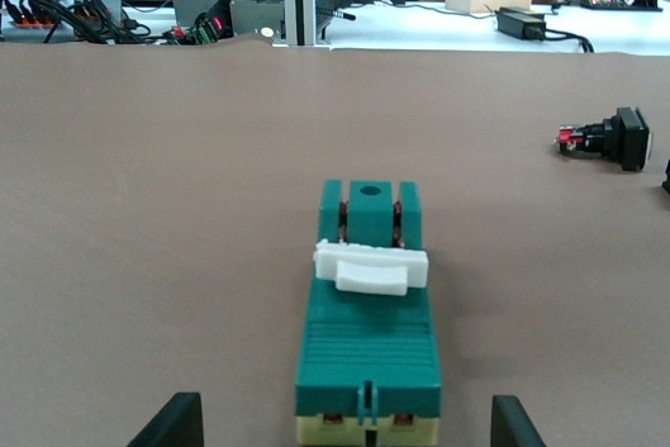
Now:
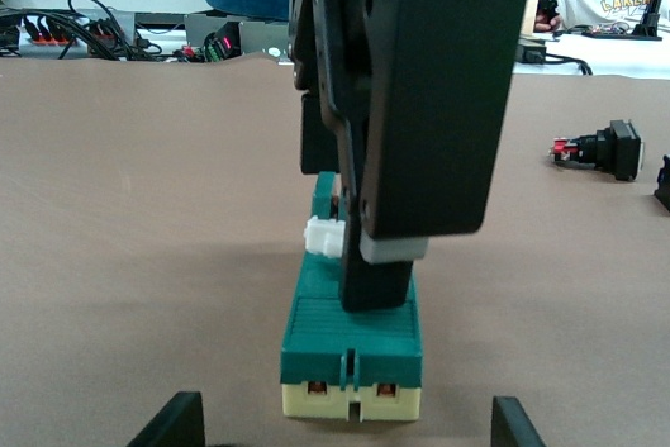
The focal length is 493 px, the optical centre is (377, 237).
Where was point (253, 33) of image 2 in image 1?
[245, 12]
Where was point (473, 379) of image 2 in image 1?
[488, 397]
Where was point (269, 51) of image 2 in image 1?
[261, 31]
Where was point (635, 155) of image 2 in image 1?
[643, 145]
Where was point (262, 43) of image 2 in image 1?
[255, 23]
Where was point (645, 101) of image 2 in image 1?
[648, 82]
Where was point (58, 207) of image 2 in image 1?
[53, 212]
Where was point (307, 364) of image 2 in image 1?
[323, 397]
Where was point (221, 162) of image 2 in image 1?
[218, 158]
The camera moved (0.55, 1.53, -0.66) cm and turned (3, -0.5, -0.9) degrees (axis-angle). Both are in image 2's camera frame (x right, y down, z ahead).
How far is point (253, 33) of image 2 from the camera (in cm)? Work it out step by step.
Match in image 1: (245, 12)
Lens distortion: small
Corrected for the turn = (245, 12) rotated by (-3, 0.5, 0.9) degrees = (256, 41)
Shift in y = 41 − 33 = 8 px, too small to triangulate
Estimated depth ≈ 78.8 cm
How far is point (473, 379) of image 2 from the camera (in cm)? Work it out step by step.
Match in image 1: (488, 397)
Lens distortion: small
Corrected for the turn = (488, 397) rotated by (-3, 0.5, 0.9) degrees = (492, 428)
Shift in y = 428 − 379 = 49 px
Pixels from centre = 428 − 237 = 191 px
Depth = (focal length × move down − pixels from centre × move ahead) / shift = (493 × 1.53 − 191 × (-0.66)) / 49 = (754.29 − (-126.06)) / 49 = 880.35 / 49 = 18.0 cm
